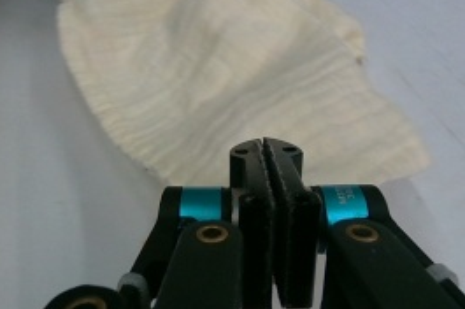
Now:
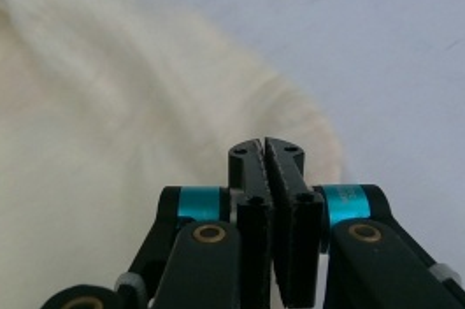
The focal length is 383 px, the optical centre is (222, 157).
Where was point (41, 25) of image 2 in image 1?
hidden
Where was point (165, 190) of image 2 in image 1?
on the gripper
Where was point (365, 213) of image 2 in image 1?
on the gripper
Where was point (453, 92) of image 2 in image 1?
out of view
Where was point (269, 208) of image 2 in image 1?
on the gripper
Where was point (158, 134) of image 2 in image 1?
out of view
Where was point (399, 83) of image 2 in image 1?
out of view
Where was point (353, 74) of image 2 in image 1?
out of view
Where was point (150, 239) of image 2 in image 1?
on the gripper
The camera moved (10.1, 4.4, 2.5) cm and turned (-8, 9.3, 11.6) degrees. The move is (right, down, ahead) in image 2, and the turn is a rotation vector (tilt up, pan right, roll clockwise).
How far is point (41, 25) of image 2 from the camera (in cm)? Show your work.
Same point in image 1: hidden, so can't triangulate
Depth by eye ≈ 16.6 cm
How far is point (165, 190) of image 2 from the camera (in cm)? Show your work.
Same point in image 1: it moves with the camera, so can't triangulate
Depth by eye ≈ 8.5 cm
